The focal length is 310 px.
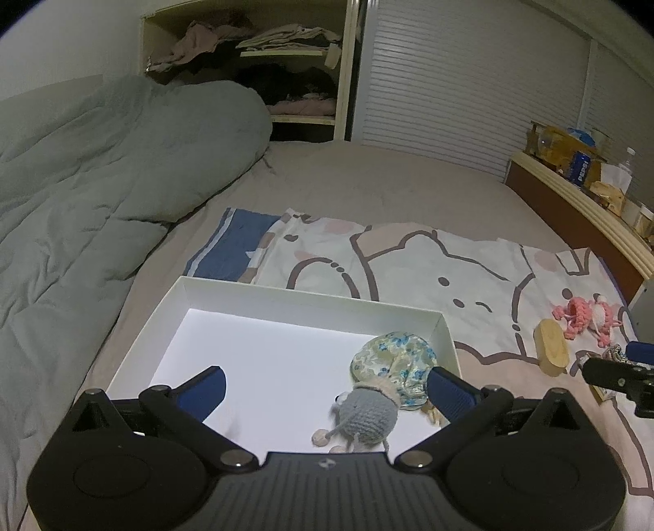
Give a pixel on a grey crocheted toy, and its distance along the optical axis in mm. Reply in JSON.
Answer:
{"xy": [365, 416], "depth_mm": 232}

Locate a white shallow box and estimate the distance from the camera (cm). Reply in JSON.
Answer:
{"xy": [310, 300], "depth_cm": 33.8}

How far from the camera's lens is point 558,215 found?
2.109ft

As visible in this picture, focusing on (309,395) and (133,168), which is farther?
(133,168)

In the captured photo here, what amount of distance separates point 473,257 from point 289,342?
372mm

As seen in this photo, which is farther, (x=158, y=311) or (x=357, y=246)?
(x=357, y=246)

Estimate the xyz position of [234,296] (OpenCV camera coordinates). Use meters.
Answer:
(-0.107, -0.002, 0.344)

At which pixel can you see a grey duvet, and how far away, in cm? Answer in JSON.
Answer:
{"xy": [102, 172], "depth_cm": 41.5}

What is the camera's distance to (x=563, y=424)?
6.7 cm

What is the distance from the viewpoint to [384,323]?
0.346 m

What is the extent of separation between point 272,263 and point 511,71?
111.6cm

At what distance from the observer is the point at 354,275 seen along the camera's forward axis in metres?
0.443

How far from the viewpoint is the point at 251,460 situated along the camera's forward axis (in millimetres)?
60

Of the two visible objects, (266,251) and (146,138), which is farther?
(146,138)

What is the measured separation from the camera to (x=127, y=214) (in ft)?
1.288

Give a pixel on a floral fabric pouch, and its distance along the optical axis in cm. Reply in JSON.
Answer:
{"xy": [392, 361], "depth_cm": 29.8}

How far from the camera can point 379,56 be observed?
797 mm

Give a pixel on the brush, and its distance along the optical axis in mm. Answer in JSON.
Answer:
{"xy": [551, 353], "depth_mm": 324}

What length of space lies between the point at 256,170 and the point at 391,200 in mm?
387

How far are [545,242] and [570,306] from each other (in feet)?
0.975

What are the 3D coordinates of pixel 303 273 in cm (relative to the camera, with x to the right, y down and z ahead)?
(-3.4, -3.6, 44.1)

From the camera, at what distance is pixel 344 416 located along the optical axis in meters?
0.242
